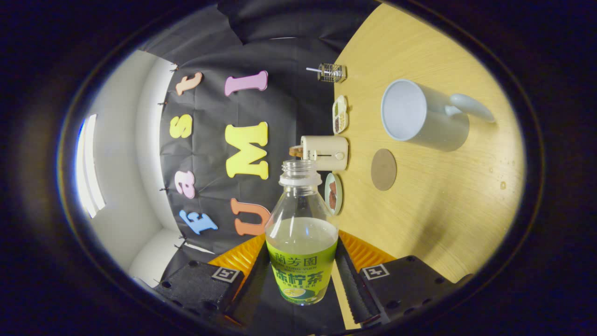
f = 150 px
> Distance of the bottle at x=301, y=233 from camera < 20 cm?
Yes
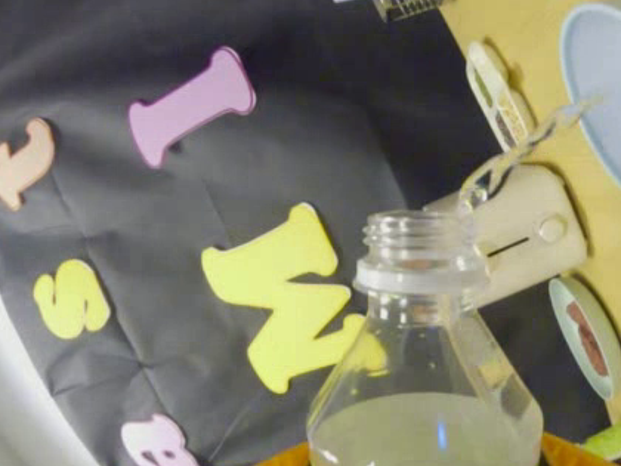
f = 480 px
> Distance of the point at x=394, y=255 from camera < 4 cm?
No
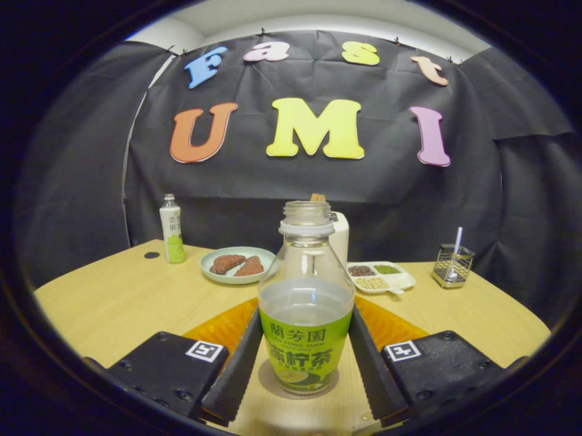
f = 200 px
> Distance of the point at x=303, y=186 from camera < 100 cm?
Yes
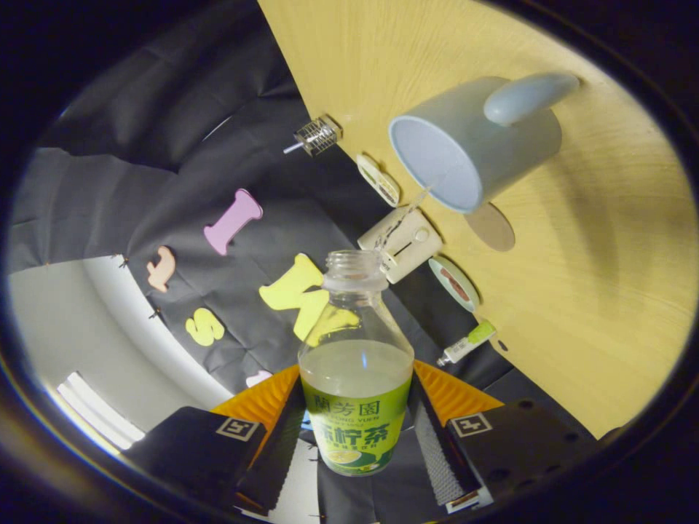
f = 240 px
> Distance of the point at x=316, y=124 from camera < 20 cm?
No
